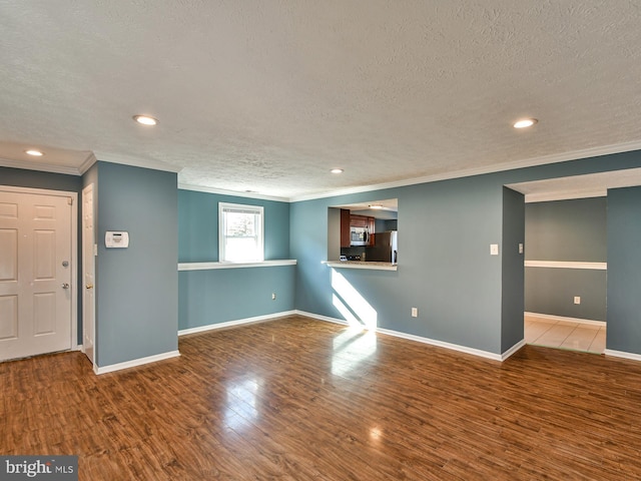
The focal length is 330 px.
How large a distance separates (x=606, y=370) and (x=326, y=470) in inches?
142

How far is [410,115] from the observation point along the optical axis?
2510 millimetres

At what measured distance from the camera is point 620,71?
1.85 m

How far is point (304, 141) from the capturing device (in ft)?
10.3

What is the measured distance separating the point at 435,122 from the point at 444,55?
3.26 ft

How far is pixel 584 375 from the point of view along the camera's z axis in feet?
11.7

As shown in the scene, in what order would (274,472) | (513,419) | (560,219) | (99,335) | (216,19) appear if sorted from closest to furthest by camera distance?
1. (216,19)
2. (274,472)
3. (513,419)
4. (99,335)
5. (560,219)

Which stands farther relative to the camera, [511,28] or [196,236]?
[196,236]

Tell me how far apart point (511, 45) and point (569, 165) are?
8.54 ft

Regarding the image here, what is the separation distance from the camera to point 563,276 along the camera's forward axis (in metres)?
6.12

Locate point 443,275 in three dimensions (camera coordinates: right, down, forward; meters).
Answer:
(1.73, 0.49, 4.60)

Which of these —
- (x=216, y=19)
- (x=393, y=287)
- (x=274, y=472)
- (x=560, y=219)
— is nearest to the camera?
(x=216, y=19)

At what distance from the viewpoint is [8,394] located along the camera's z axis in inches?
122

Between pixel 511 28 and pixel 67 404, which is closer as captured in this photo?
pixel 511 28

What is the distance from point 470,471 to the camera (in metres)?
2.06

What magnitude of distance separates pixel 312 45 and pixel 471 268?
143 inches

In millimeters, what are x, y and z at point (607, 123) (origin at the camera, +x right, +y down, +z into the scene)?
(2322, -944, 2645)

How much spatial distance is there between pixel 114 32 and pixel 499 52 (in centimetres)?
188

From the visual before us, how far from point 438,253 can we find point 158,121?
3.77m

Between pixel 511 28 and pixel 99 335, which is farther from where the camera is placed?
pixel 99 335

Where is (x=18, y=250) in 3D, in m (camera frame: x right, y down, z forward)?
(-3.71, 0.12, 4.02)

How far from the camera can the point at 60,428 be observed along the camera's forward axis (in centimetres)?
256

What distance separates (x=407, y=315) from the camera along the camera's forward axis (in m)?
5.00
